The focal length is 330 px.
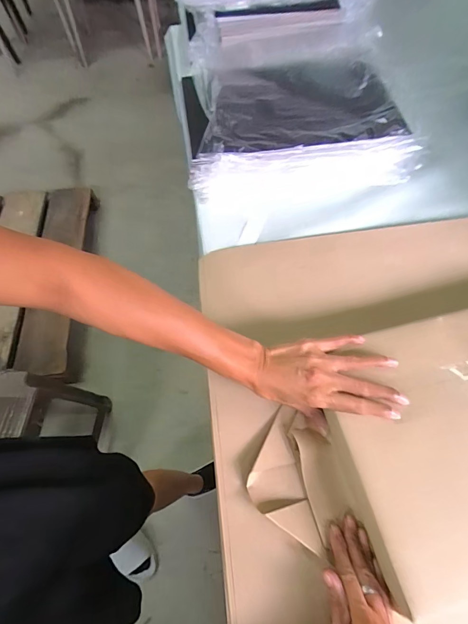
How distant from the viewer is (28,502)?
1.315 feet

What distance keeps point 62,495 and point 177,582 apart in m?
0.832

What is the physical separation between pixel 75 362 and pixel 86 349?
0.063 meters

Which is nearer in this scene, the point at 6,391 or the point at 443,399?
the point at 443,399

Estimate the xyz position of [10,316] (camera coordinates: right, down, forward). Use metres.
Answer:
(-0.926, 0.019, 1.370)

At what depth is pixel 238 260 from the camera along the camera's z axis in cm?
53.4

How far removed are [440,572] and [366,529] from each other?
0.073m

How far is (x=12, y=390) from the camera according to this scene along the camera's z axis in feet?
2.927

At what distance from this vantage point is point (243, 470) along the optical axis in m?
0.384

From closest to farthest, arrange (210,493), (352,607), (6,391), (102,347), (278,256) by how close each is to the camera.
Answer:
1. (352,607)
2. (278,256)
3. (6,391)
4. (210,493)
5. (102,347)

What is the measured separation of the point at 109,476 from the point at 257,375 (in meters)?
0.378

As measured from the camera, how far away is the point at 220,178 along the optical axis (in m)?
0.553

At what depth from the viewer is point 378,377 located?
0.365 meters

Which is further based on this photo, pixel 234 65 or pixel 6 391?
pixel 6 391

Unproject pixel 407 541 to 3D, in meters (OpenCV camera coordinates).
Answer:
(0.159, 0.210, 0.303)

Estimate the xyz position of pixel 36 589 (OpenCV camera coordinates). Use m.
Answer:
(-0.224, 0.315, 0.376)

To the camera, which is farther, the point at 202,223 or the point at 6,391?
the point at 6,391

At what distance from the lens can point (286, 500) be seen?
0.368 m

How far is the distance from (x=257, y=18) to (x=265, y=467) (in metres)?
0.832

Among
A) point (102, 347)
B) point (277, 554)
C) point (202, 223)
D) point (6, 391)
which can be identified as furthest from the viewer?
point (102, 347)

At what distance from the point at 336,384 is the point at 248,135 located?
1.441 ft

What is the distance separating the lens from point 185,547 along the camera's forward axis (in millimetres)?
1058

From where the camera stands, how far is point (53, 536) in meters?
0.417
